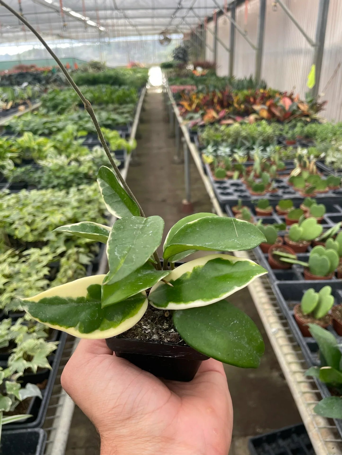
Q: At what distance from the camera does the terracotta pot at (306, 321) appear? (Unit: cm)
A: 72.3 cm
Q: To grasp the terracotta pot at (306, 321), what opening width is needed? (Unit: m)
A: 0.060 m
